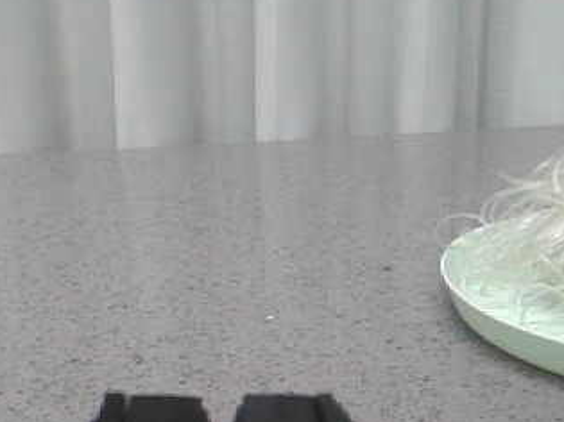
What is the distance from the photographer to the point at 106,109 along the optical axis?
2.593ft

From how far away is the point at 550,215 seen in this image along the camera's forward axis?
39.3 cm

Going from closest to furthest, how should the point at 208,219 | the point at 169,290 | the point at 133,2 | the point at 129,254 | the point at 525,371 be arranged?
the point at 525,371 → the point at 169,290 → the point at 129,254 → the point at 208,219 → the point at 133,2

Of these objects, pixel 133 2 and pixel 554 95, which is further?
pixel 554 95

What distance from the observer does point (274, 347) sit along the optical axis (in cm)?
38.4

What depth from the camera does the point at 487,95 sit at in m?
0.838

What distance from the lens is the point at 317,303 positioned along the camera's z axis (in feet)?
1.414

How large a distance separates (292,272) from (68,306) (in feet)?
0.393

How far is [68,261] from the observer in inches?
19.80

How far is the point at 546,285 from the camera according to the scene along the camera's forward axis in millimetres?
381

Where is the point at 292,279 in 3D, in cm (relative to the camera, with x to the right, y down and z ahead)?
(0.6, 3.6, 46.4)

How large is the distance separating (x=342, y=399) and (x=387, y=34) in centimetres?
51.7

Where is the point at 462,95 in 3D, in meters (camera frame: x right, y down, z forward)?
(0.166, -0.106, 0.833)

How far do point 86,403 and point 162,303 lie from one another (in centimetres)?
10.2

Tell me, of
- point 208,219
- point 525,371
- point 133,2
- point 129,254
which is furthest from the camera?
point 133,2

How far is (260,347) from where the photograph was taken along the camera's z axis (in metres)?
0.384

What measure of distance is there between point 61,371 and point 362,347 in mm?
130

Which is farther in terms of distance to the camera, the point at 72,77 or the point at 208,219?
the point at 72,77

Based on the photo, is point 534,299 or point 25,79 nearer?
point 534,299

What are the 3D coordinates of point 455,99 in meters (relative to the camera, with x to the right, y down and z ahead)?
(0.158, -0.102, 0.822)

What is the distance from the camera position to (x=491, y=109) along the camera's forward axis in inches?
32.99

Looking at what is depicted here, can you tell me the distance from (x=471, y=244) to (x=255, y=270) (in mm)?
115

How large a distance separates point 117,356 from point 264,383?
0.071 metres
